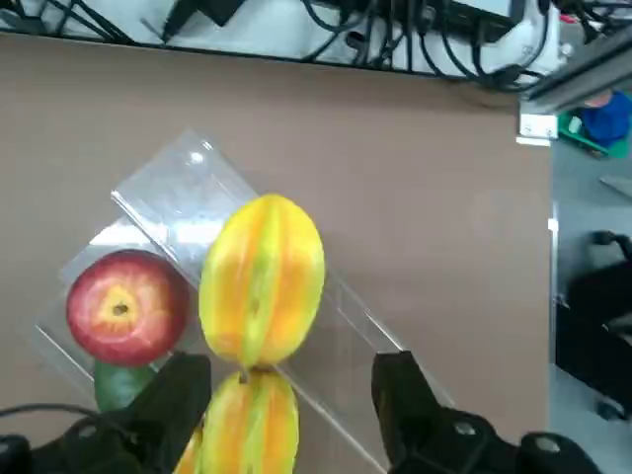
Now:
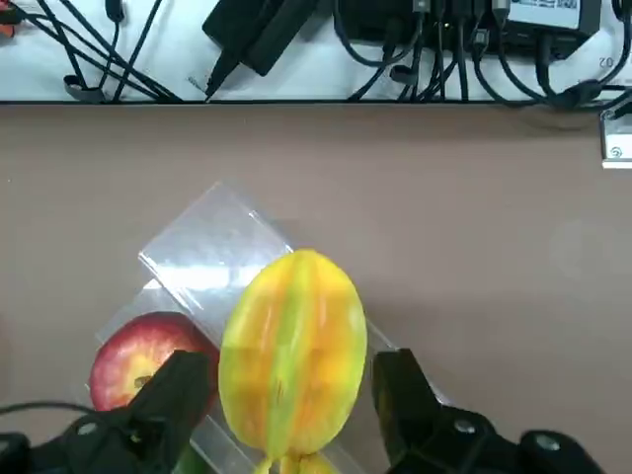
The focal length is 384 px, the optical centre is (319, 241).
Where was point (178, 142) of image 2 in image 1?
[131, 87]
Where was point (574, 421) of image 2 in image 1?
[476, 349]
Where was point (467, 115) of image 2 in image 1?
[410, 85]
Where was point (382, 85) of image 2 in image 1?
[336, 49]
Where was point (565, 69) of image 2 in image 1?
[494, 52]
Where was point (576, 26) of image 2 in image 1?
[505, 14]
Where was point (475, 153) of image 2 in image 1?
[415, 121]
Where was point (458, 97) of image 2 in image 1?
[404, 67]
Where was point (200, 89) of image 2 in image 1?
[155, 32]
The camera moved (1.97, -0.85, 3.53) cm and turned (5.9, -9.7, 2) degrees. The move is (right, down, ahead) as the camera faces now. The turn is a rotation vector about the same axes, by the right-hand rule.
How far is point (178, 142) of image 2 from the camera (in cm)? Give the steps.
Same point in image 1: (131, 87)
Lens distortion: small
With the camera's turn undone = (131, 87) rotated by (-5.9, 9.7, -2) degrees = (207, 144)
Disparity in x = 207 - 178 = 29 px
Pixels from centre = 207 - 319 = -112 px
Depth = (focal length * move right - pixels from centre * move ahead) / disparity = (384 * 1.97 - (-112) * 3.53) / 29 = (756.48 - (-395.36)) / 29 = 1151.84 / 29 = 39.7 cm
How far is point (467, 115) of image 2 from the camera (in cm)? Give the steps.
Same point in image 1: (410, 85)
Lens distortion: small
With the camera's turn undone = (410, 85) rotated by (-5.9, 9.7, -2) degrees = (472, 118)
Disparity in x = 472 - 467 = 5 px, too small to triangulate
Depth ≈ 41.0 cm
